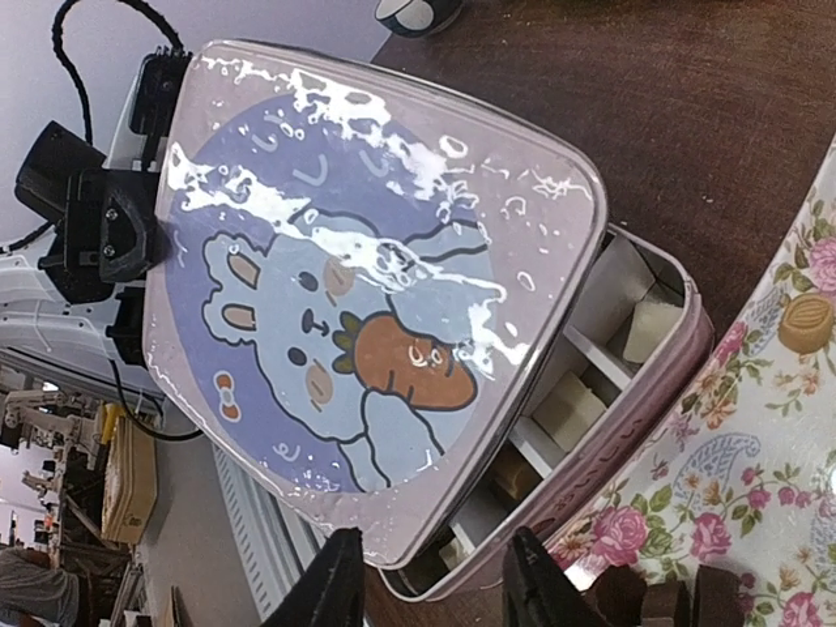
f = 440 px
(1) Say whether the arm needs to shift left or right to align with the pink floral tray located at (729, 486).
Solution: right
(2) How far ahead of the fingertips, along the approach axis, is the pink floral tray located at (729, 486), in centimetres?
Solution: 3.5
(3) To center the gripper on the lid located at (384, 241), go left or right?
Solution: left
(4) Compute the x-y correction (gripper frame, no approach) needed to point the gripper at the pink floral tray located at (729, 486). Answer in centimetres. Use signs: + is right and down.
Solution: 11.8, 3.1
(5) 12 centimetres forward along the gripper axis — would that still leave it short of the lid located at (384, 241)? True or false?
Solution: False
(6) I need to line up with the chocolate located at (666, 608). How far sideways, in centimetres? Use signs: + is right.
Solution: 8.5
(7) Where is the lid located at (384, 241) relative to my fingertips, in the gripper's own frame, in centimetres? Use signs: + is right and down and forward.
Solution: -1.5, -5.0, 7.7
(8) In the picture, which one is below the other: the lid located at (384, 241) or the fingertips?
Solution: The fingertips
